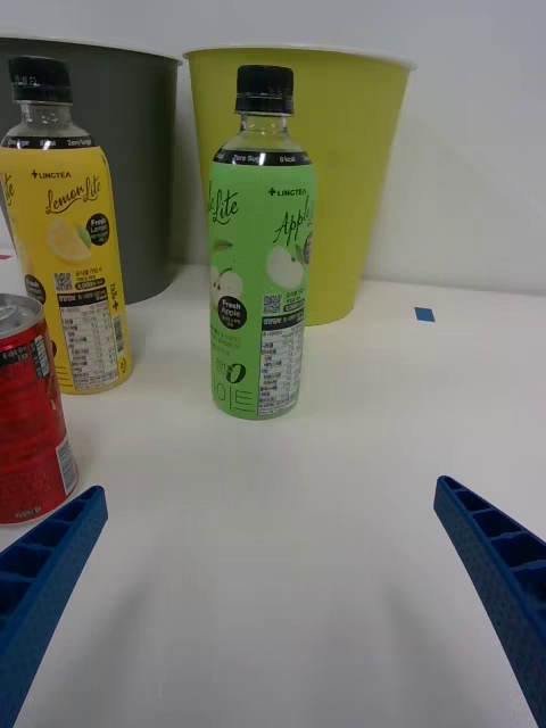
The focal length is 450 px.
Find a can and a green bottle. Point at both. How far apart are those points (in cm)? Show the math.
Can: pixel (32, 410), depth ≈ 20.0 cm
Green bottle: pixel (259, 253), depth ≈ 24.7 cm
Gap in the image plane ≈ 13.1 cm
Depth gap = 24.7 - 20.0 = 4.7 cm
Distance = √(gap in the image plane² + depth gap²) = √(13.1² + 4.7²) = 13.9 cm
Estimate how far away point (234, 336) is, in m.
0.275
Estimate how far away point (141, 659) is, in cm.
17.3
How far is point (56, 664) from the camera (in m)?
0.169
